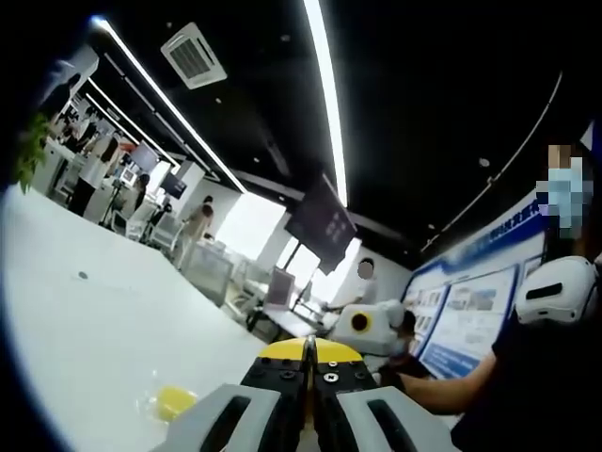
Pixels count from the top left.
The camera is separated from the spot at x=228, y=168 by 4.49 metres.
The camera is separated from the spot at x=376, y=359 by 0.20 metres.
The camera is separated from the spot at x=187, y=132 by 3.64 metres.
